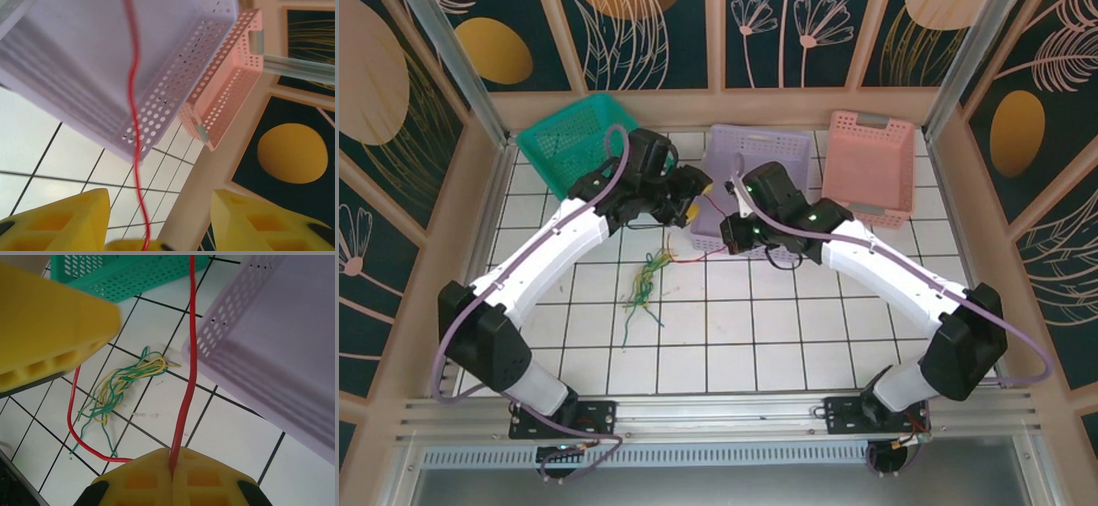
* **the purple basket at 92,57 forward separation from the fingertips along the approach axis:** 242 millimetres
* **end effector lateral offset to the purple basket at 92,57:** left 94 millimetres
